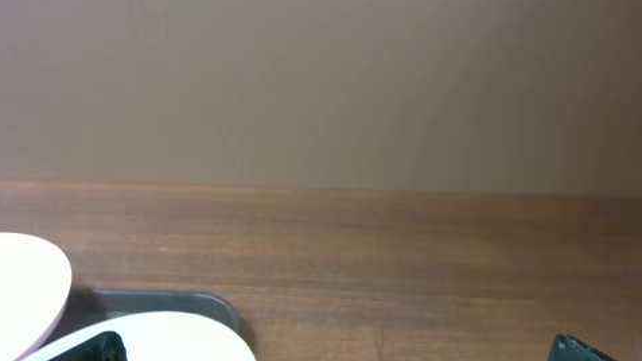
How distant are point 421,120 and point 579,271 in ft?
0.882

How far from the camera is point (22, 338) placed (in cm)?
32.4

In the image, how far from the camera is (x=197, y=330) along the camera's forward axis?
0.312 metres

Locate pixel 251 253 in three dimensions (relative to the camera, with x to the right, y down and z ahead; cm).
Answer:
(-7.4, 7.9, 47.0)

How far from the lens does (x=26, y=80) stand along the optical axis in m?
0.578

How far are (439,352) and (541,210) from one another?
33.5 cm

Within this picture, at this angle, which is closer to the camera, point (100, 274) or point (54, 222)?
point (100, 274)

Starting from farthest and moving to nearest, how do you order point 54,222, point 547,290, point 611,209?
1. point 611,209
2. point 54,222
3. point 547,290

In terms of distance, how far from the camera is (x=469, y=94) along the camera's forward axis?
1.914 feet

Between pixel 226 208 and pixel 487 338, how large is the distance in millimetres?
348

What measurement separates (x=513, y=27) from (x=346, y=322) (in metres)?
0.426

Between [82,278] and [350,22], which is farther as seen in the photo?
[350,22]

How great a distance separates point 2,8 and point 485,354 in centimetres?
65.6

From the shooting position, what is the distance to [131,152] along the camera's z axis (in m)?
0.616

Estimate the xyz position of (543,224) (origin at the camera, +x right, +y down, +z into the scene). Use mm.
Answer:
(289, 57, 554)

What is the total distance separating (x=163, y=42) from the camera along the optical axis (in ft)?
1.834

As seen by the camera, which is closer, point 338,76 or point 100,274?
point 100,274

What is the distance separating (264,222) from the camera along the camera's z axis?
0.535m

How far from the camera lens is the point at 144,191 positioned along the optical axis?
60.7 cm

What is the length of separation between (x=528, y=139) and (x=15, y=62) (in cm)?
68.9

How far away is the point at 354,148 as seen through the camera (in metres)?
0.614

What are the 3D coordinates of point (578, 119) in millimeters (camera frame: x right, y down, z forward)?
(359, -86, 596)

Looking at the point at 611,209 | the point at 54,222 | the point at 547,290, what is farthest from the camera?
the point at 611,209
